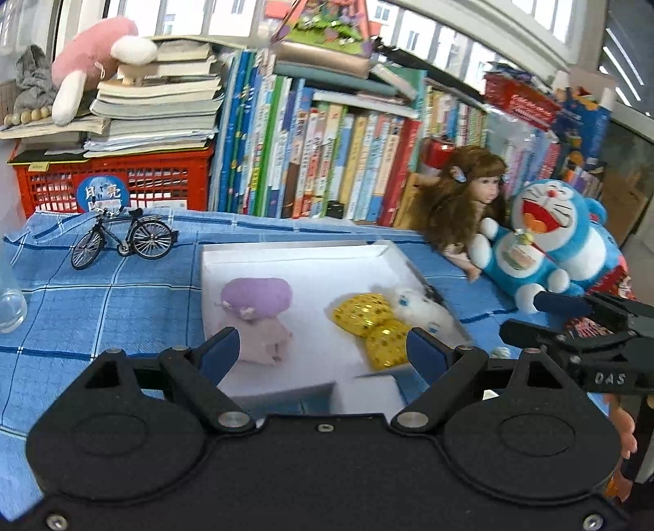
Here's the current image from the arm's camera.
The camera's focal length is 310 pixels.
The depth of the spot at (x=97, y=214) is 397 mm.
The depth of the spot at (x=92, y=291) is 308 mm.
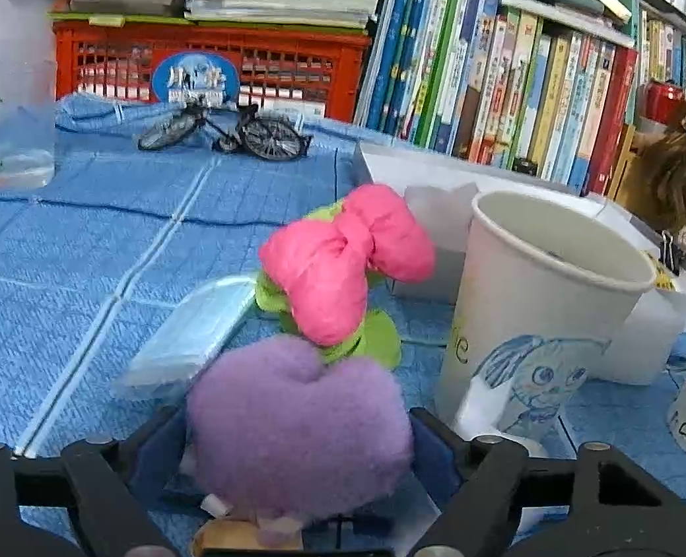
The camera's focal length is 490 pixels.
The depth of the spot at (x=255, y=480) is 125 mm.
The depth of the spot at (x=672, y=132) is 538 mm.
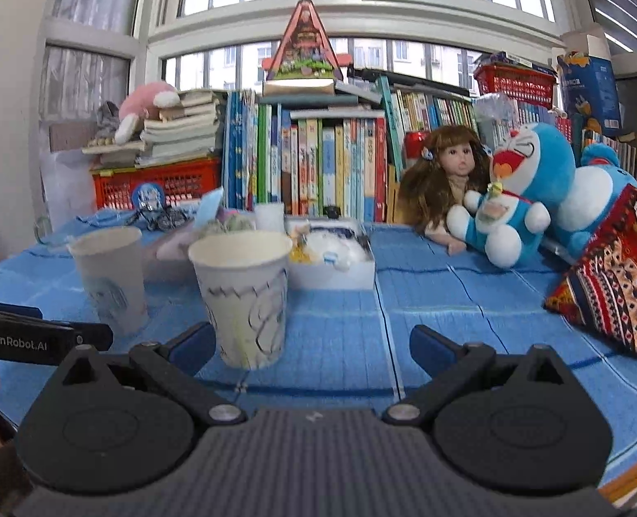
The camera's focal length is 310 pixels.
The depth of the spot at (x=120, y=110) is 588 mm.
The depth of the spot at (x=357, y=338) is 258 mm.
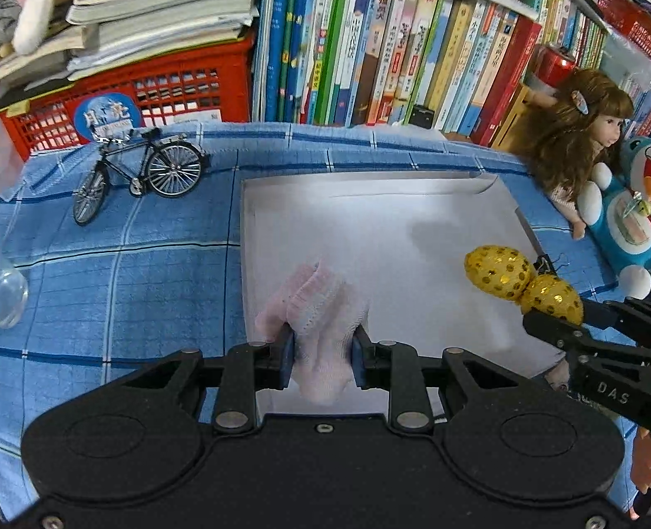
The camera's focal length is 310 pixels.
The depth of the spot at (x=377, y=367) is 97 mm.
The depth of the spot at (x=493, y=93) is 363 mm.
